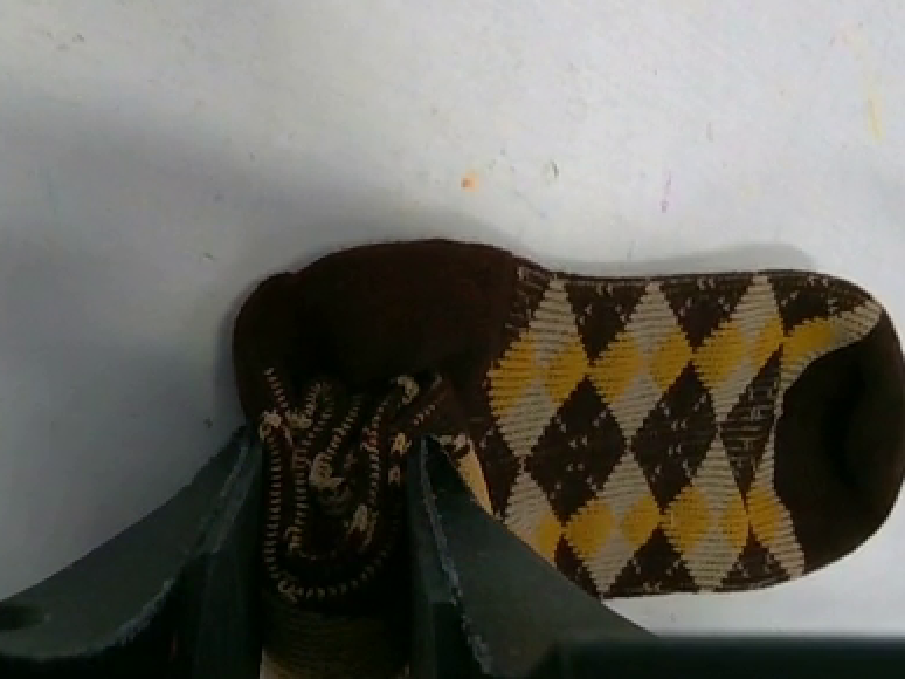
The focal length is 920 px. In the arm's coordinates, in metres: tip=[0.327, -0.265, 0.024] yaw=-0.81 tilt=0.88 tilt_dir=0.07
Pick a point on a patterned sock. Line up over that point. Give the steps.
Patterned sock: at (679, 431)
Where the gripper would land: (341, 452)
Error right in the picture ≈ 0.091 m
Error up in the picture ≈ -0.015 m (as if seen from straight overhead; perspective puts the point's pixel above the landing spot)
Picture right, in the arm's axes = (cos(yaw), sin(yaw)) = (cos(-0.81), sin(-0.81)) = (0.689, -0.724)
Picture up, in the arm's axes = (-sin(yaw), cos(yaw)) = (0.724, 0.689)
Move = error right * picture right + error up * picture up = 0.091 * (0.689, -0.724) + (-0.015) * (0.724, 0.689) = (0.052, -0.076) m
Target = tip + move = (0.327, -0.265) + (0.052, -0.076) = (0.379, -0.341) m
Distance to move = sqrt(0.052^2 + (-0.076)^2) = 0.092 m
Lined up before moving (within 0.02 m)? 0.092 >= 0.02, so no
